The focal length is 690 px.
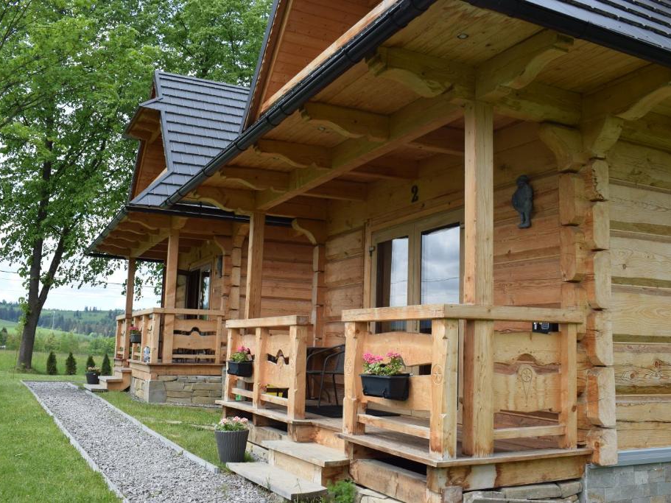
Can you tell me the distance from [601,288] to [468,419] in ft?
4.62

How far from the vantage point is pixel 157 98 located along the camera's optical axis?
1343cm

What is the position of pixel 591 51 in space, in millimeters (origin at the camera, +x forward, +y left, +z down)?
(4207, -1572, -1228)

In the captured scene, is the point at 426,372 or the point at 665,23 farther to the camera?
the point at 426,372

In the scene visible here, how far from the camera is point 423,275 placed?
683 centimetres

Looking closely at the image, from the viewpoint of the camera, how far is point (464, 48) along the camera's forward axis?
4.23 m

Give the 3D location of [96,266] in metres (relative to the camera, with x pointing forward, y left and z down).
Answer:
(23.05, 7.97, 0.49)

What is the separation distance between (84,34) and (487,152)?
14.7 m

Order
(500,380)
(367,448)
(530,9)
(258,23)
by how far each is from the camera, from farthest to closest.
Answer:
(258,23) > (367,448) > (500,380) > (530,9)

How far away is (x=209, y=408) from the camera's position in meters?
11.5

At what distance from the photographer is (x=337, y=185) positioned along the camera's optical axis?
7864 mm

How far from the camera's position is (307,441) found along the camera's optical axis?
6179mm

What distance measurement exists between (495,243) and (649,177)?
1.27 m

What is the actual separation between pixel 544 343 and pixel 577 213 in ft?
3.17

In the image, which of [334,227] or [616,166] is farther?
[334,227]

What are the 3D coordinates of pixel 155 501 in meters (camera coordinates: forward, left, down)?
(5.23, 1.37, 1.90)

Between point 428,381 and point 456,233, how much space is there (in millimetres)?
2317

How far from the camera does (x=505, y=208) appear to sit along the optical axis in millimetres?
5647

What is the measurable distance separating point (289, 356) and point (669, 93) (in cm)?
387

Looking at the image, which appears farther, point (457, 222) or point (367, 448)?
point (457, 222)

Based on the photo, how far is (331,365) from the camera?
8478 mm

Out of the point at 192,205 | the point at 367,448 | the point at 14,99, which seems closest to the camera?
the point at 367,448

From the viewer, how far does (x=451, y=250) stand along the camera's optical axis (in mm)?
6401
